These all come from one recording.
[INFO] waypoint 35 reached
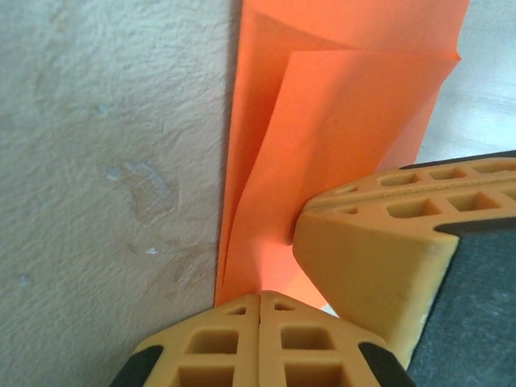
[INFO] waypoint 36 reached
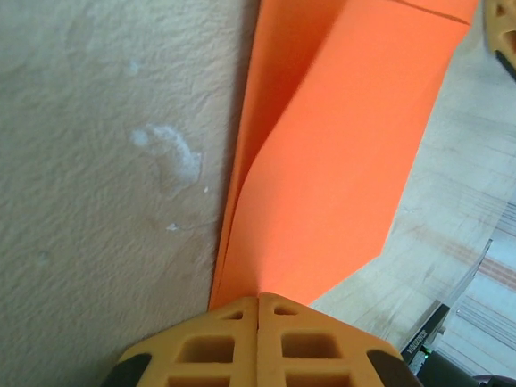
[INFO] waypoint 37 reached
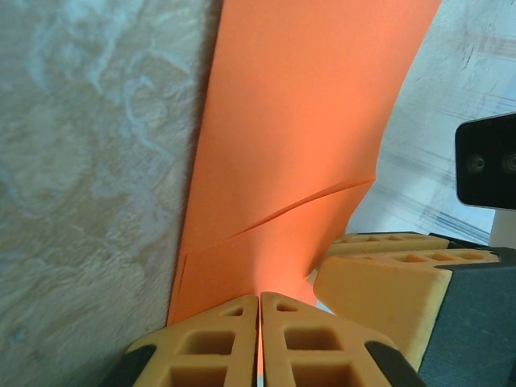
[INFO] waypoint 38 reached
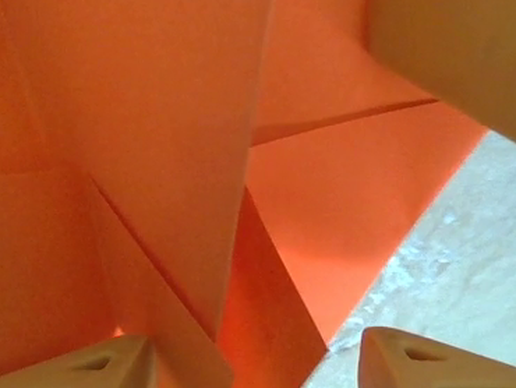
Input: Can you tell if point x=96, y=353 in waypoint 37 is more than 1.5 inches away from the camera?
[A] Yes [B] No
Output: [A] Yes
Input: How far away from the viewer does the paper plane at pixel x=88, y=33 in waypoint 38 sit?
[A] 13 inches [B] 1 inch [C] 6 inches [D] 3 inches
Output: [D] 3 inches
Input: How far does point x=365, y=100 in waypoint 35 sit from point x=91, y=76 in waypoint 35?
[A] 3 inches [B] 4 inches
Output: [A] 3 inches
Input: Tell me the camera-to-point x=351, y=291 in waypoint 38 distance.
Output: 5 inches.
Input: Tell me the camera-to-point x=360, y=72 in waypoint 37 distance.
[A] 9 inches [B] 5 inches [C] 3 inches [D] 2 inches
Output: [C] 3 inches
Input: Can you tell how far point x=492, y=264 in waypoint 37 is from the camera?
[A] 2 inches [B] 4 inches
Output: [B] 4 inches
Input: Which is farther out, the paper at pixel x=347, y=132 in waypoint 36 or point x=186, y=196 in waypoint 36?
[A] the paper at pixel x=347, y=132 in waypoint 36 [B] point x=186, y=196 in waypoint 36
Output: [A] the paper at pixel x=347, y=132 in waypoint 36
